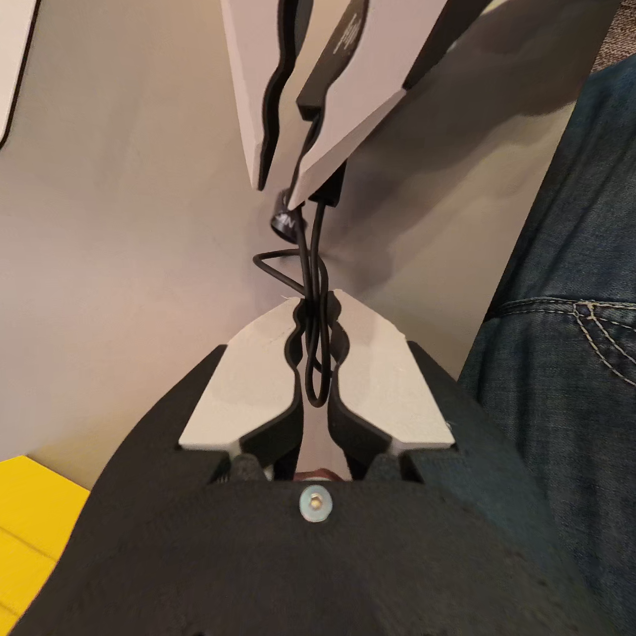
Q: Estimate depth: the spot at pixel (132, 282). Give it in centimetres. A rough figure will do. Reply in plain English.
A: Looking through the camera, the spot at pixel (132, 282) is about 21 centimetres away.
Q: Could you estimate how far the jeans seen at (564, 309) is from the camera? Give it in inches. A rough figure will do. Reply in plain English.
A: Looking through the camera, the jeans seen at (564, 309) is about 7 inches away.
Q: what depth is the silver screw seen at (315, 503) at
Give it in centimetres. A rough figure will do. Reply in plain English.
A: The silver screw seen at (315, 503) is at a depth of 5 centimetres.
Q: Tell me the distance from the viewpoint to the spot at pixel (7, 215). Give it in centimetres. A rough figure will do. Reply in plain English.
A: The z-distance from the camera to the spot at pixel (7, 215) is 23 centimetres.
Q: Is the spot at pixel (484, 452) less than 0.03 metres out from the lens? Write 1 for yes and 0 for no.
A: 0
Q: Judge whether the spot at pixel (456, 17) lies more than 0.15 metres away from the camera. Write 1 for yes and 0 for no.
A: 0
